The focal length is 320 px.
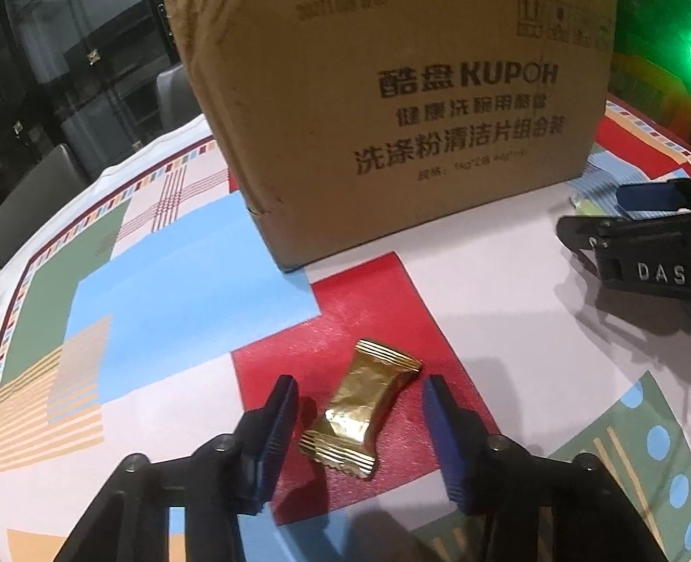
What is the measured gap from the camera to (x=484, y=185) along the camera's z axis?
16.8 centimetres

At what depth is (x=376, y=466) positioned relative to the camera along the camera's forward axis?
0.105 metres

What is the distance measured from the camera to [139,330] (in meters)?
0.176

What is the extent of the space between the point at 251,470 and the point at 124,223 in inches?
12.73

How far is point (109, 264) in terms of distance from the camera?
0.238 metres

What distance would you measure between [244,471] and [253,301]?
111mm

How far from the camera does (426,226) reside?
178 millimetres

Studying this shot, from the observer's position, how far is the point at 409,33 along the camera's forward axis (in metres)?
0.094

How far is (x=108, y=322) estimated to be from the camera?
189 mm

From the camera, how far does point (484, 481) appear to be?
6.1 cm

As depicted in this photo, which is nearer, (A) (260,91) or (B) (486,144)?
(A) (260,91)

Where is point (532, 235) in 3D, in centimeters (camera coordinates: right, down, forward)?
(10.8, -2.8, 16.1)

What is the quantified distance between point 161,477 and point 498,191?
0.211m

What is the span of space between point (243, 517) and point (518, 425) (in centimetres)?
11.9

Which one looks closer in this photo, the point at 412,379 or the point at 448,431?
the point at 448,431

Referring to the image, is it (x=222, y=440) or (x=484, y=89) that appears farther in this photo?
(x=484, y=89)

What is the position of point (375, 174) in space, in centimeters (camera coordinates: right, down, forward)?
(1.3, -5.0, 14.3)
